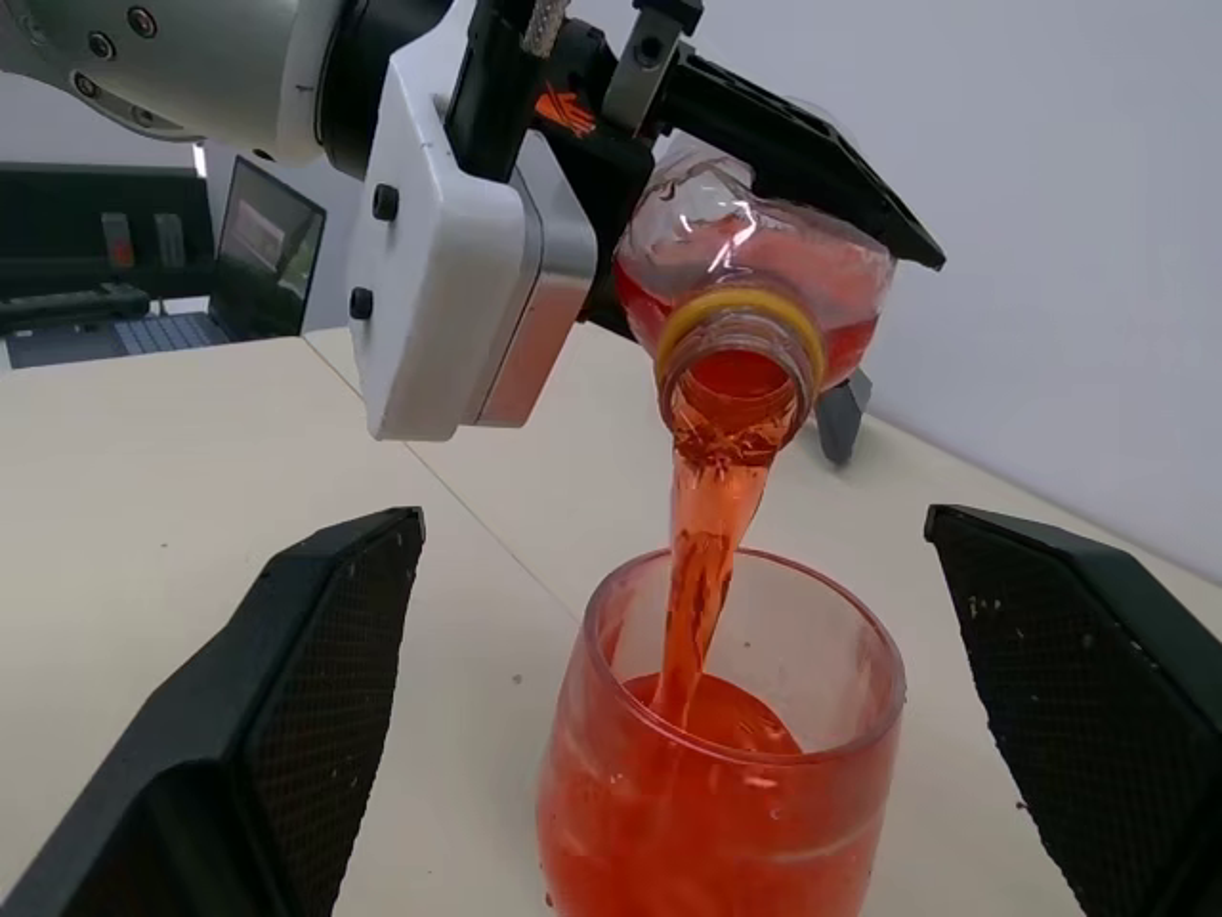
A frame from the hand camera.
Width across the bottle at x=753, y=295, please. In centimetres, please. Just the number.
5.9

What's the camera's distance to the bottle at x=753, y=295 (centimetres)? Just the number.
14.7

